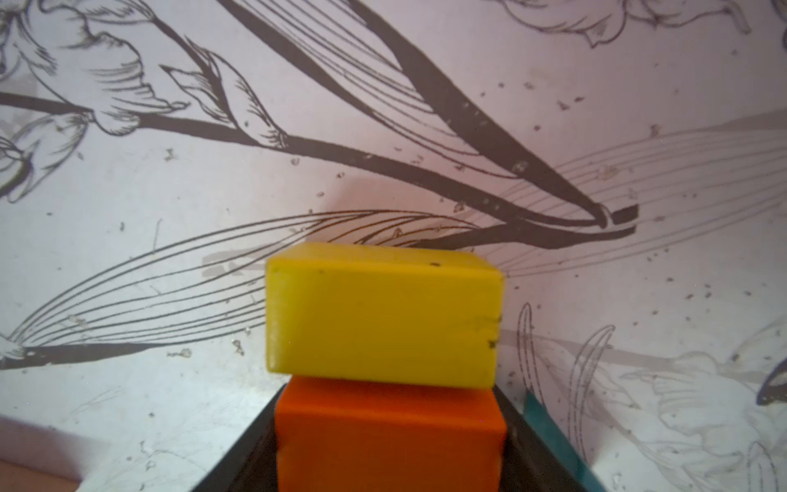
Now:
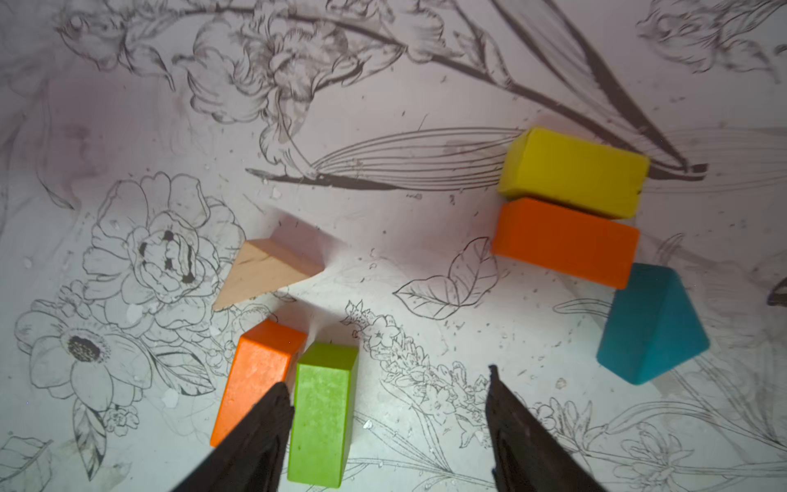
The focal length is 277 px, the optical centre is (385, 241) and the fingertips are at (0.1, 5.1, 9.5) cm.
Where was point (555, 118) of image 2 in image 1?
[369, 182]
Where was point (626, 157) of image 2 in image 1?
[461, 277]
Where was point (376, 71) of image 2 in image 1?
[57, 165]
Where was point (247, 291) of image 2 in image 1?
out of view
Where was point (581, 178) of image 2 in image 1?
[382, 338]
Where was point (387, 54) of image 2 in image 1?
[63, 132]
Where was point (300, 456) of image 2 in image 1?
out of view
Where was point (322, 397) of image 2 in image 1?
out of view
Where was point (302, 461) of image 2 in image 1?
out of view
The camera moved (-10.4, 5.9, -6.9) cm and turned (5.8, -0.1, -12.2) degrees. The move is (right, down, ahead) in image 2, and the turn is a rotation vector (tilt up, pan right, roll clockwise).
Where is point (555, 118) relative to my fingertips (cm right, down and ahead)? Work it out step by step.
Match in image 1: (369, 182)
Lens distortion: small
With the camera's turn undone = (369, 182) rotated by (-5.8, 0.1, 12.2) degrees = (379, 209)
Shift in x = 379 − 555 = -176 px
Pixels from centre = 379 − 385 = -6 px
Depth = (focal length × move right − pixels from centre × move ahead) / shift = (277 × (-10.4) − (-6) × (-6.9)) / (-176) = (-2880.8 − 41.4) / (-176) = -2922.2 / (-176) = 16.6 cm
Right of the camera ≈ 10.2 cm
Down from the camera ≈ -6.8 cm
From the fingertips = (right, down, depth) − fingertips = (10.2, -6.8, 16.6) − (0.1, 5.1, 9.5) = (10.1, -11.9, 7.1) cm
Between the fingers? no
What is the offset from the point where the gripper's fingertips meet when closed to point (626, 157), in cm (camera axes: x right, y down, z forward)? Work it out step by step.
Match in image 1: (461, 277)
Lens distortion: small
With the camera's turn undone = (461, 277) rotated by (-5.8, 0.1, 12.2) degrees = (451, 322)
Shift in x = 451 − 626 = -175 px
Pixels from centre = 451 − 385 = 66 px
Depth = (focal length × move right − pixels from centre × move ahead) / shift = (277 × (-10.4) − 66 × (-6.9)) / (-175) = (-2880.8 − (-455.4)) / (-175) = -2425.4 / (-175) = 13.9 cm
Right of the camera ≈ 12.1 cm
Down from the camera ≈ -3.9 cm
From the fingertips = (right, down, depth) − fingertips = (12.1, -3.9, 13.9) − (0.1, 5.1, 9.5) = (12.0, -9.0, 4.4) cm
Between the fingers? no
